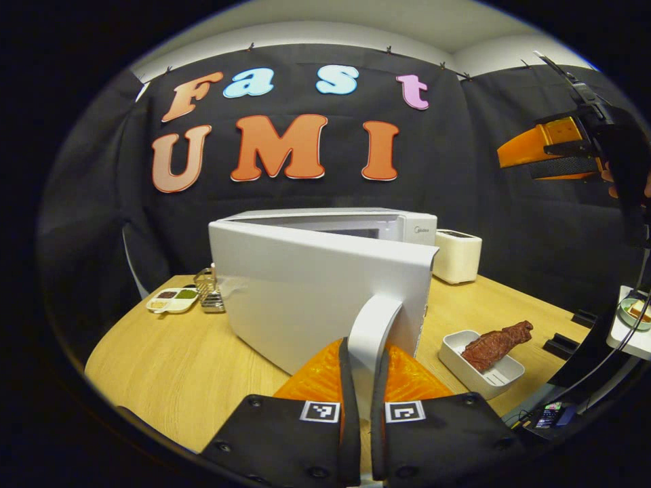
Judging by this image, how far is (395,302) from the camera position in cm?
12.4

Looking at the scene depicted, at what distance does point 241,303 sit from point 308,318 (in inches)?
5.68

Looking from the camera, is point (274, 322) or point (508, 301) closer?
point (274, 322)

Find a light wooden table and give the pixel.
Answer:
(182,366)

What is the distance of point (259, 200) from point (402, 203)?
1.874 ft

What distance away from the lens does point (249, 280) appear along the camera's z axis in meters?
0.236

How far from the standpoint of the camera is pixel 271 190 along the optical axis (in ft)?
2.543

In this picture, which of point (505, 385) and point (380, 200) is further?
point (380, 200)

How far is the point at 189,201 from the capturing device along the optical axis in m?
0.737

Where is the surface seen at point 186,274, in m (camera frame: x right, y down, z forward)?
(-0.616, 0.141, 0.808)

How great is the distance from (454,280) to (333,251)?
1.853ft

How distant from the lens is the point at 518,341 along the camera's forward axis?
0.651ft

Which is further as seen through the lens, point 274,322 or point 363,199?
point 363,199

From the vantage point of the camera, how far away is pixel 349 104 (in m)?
0.735

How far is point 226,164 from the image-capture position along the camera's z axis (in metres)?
0.726

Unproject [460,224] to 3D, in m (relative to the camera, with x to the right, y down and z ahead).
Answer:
(0.654, -0.113, 0.907)

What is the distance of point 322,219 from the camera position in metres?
0.321

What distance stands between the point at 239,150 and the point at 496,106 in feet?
4.415
